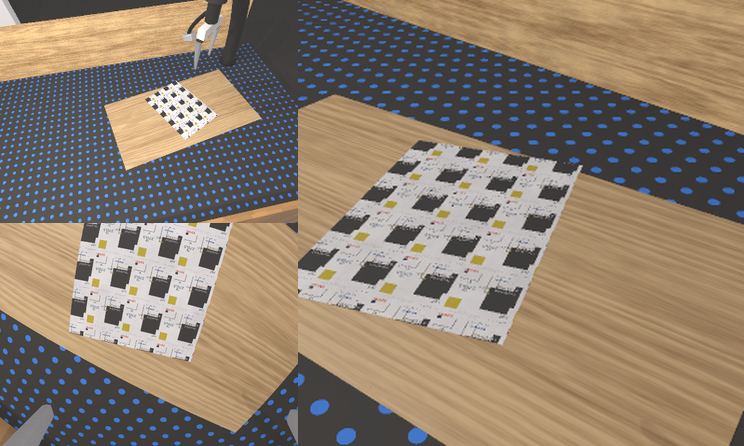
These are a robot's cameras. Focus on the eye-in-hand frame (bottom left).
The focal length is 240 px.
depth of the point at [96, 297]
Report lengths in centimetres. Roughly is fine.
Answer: About 36 centimetres.
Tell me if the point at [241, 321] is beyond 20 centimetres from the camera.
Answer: Yes.
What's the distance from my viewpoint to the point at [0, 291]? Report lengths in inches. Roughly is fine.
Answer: About 15 inches.
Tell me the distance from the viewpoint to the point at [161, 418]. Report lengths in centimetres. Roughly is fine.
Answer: About 44 centimetres.
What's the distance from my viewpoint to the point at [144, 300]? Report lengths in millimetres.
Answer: About 356 millimetres.
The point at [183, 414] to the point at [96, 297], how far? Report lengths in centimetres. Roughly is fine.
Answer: About 27 centimetres.
